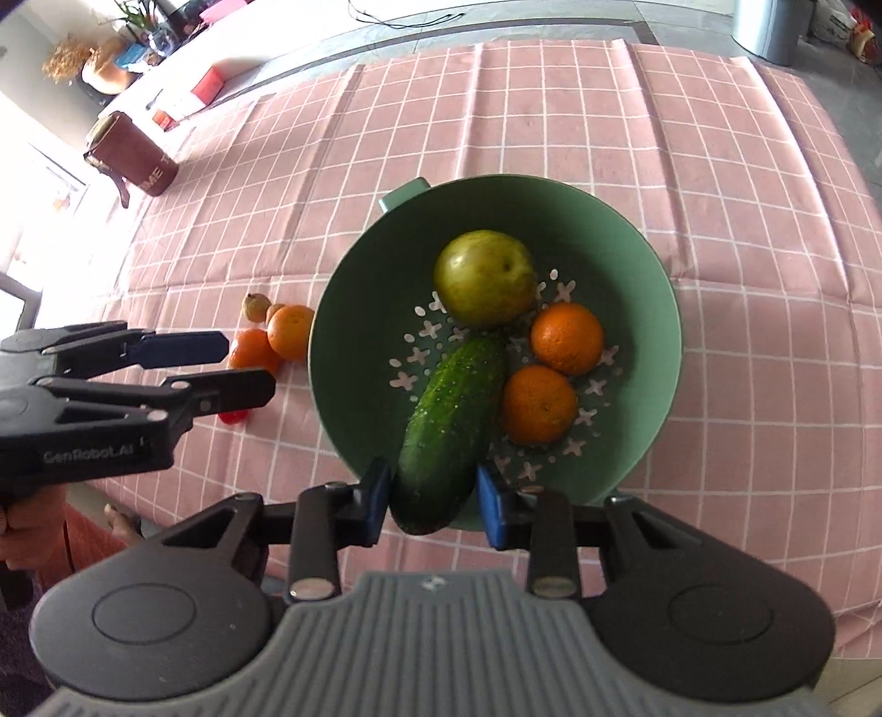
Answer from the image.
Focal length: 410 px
Operator: On a slide of this picture viewed from its printed side, which way from the cucumber is the loose oranges, left or right?
A: left B: right
Robot: A
Operator: Suppose the loose oranges is dragged straight away from the pear. Which way does it move in the camera's view, left or right?
A: left B: right
Robot: A
Operator: If this photo were rotated 180 degrees, which would then sit nearer the top edge, the pear or the cucumber?
A: the cucumber B: the pear
Robot: A
